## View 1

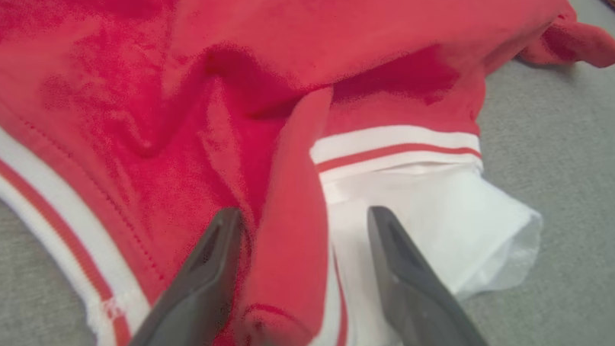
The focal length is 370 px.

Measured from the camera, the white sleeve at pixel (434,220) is 12.7 centimeters away.
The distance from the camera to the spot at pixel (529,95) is 22.0 centimeters.
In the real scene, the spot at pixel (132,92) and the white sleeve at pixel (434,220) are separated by 10.9 centimeters, point to point.
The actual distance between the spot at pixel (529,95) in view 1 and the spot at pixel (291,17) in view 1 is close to 16.2 centimeters.
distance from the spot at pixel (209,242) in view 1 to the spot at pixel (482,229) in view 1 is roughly 8.8 centimeters
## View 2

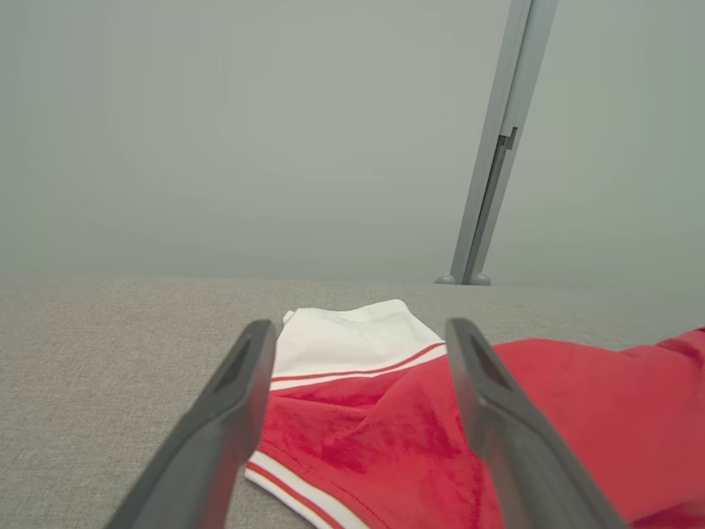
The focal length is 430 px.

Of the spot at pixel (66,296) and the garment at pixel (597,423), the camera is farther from the spot at pixel (66,296).
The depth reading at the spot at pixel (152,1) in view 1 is 14.0 centimeters.
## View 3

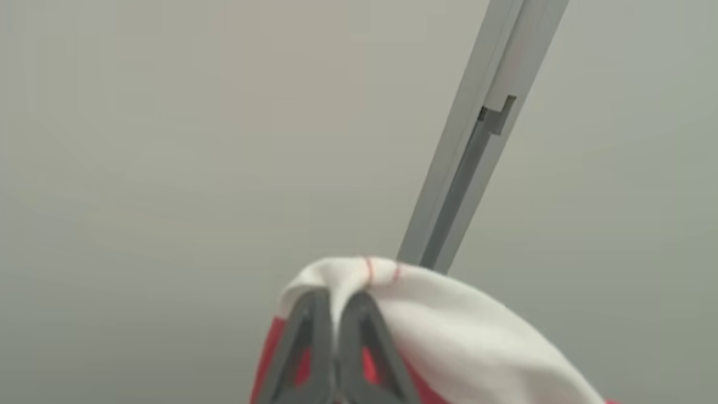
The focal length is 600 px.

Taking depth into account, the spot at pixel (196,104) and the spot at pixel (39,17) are 9.0 centimeters apart.
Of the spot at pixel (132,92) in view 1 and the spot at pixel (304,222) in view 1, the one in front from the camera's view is the spot at pixel (304,222) in view 1.
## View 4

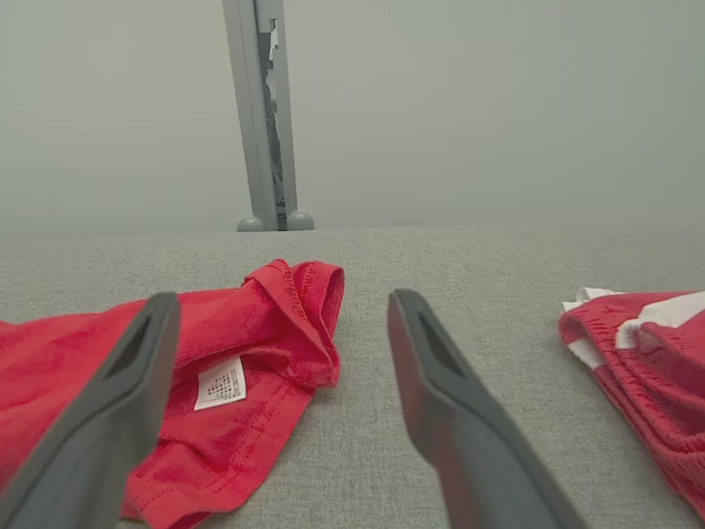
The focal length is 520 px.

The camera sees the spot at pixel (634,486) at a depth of 23.3 centimeters.
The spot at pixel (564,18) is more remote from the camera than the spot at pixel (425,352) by 54.4 centimeters.
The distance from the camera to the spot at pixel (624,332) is 26.7 centimeters.
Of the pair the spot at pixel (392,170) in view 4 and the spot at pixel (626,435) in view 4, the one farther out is the spot at pixel (392,170) in view 4.
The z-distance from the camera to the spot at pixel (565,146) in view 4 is 71.6 centimeters.
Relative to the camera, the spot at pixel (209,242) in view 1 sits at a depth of 9.1 centimeters.
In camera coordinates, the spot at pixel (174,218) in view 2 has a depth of 69.7 centimeters.
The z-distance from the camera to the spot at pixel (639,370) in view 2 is 25.5 centimeters.
